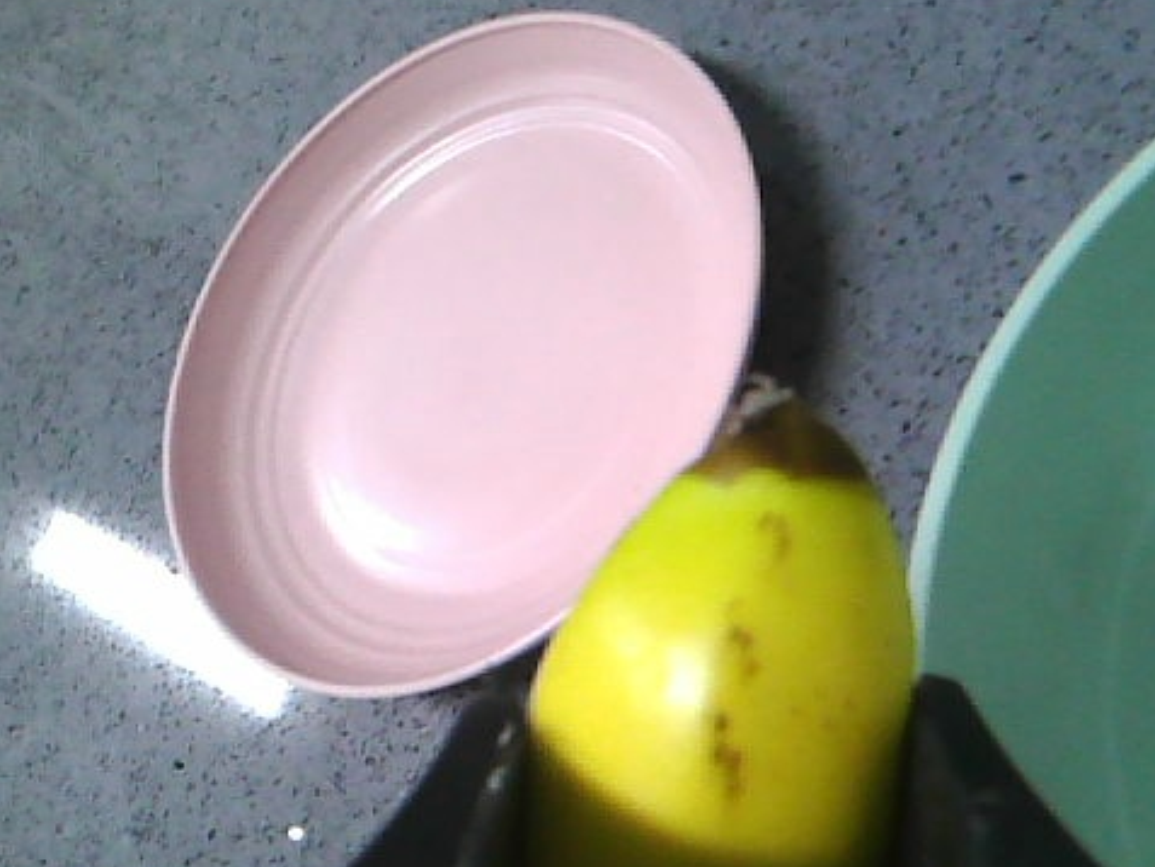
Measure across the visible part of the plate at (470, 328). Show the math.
Physical size ~ 19.4 cm
Edges: (226, 623), (694, 64)
Apparent size = sqrt((694 - 226)**2 + (623 - 64)**2) = 729 px
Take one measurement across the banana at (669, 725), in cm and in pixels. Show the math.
Physical size ~ 3.2 cm
Edges: (528, 712), (899, 746)
Apparent size = sqrt((899 - 528)**2 + (746 - 712)**2) = 373 px
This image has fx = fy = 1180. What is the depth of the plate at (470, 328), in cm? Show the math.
Depth = focal length * physical size / apparent size = 1180 * 19.4 / 729 = 31.4 cm
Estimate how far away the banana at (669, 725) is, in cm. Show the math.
Depth = focal length * physical size / apparent size = 1180 * 3.2 / 373 = 10.1 cm
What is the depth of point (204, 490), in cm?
35.5
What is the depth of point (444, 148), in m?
0.374
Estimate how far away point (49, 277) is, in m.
0.466
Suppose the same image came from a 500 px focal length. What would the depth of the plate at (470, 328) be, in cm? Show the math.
Depth = focal length * physical size / apparent size = 500 * 19.4 / 729 = 13.3 cm
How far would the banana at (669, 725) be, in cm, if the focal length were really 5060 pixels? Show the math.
Depth = focal length * physical size / apparent size = 5060 * 3.2 / 373 = 43.4 cm
